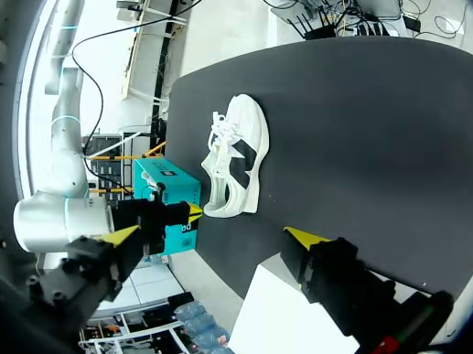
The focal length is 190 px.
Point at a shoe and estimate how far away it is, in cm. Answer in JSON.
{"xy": [238, 137], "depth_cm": 40.5}
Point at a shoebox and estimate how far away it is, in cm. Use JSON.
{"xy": [183, 187], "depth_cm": 63.1}
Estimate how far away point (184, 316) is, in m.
2.03
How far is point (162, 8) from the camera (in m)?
2.78
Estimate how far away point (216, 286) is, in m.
1.96
